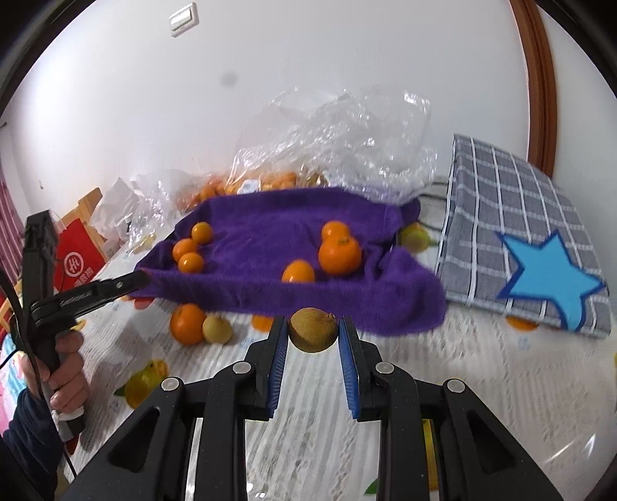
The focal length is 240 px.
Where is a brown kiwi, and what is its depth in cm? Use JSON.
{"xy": [313, 328], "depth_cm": 11.0}
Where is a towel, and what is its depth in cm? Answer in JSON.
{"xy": [278, 239], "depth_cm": 31.5}
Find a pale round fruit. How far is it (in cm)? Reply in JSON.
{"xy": [217, 328], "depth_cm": 19.5}
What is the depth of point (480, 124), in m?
0.353
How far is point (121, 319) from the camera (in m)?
0.241
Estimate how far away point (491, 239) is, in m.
0.219
